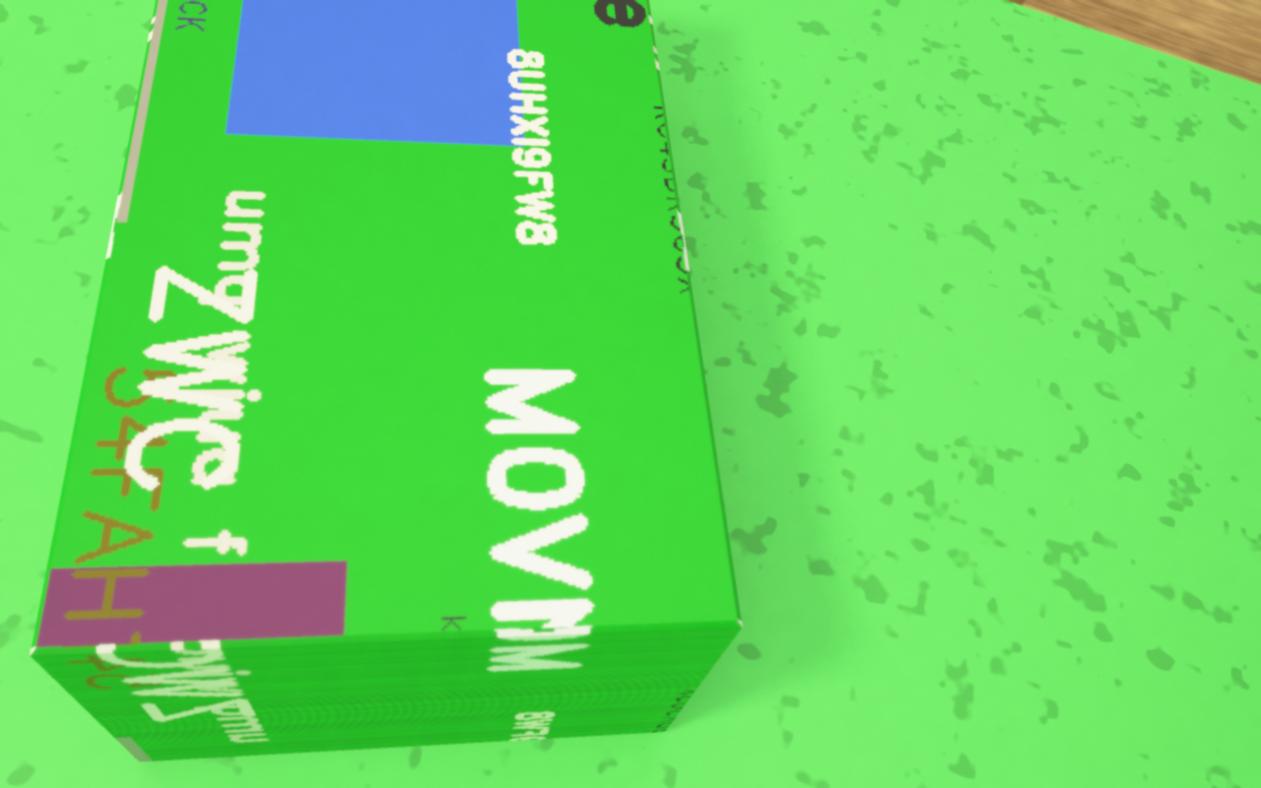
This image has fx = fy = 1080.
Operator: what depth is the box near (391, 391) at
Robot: I'd estimate 0.160 metres.
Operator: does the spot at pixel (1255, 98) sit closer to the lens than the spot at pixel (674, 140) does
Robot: no
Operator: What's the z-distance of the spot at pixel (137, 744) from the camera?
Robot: I'd say 0.174 metres.
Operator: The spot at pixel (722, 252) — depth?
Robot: I'd estimate 0.264 metres.
